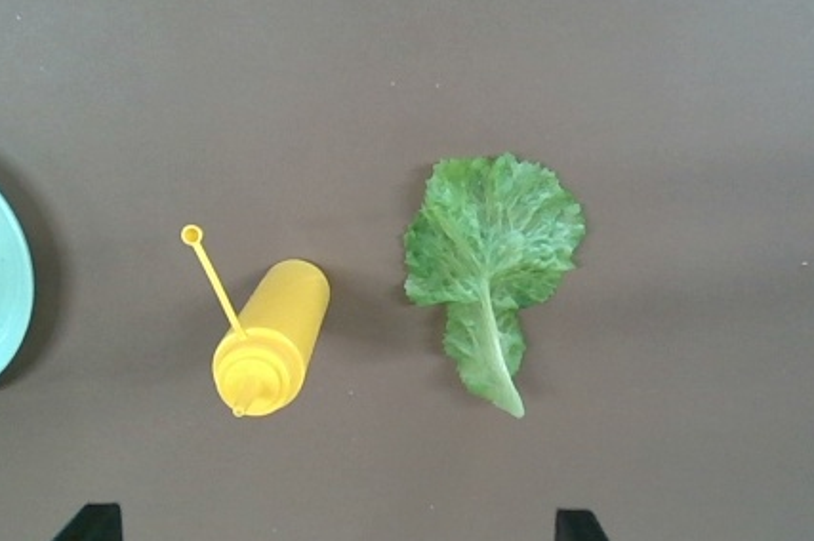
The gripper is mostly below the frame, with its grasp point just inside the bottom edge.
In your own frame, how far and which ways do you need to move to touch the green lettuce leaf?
Right by 8.1 cm, up by 4.0 cm, forward by 32.5 cm
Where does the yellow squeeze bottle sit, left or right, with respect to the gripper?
Left
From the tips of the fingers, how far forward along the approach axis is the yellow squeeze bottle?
About 19.8 cm
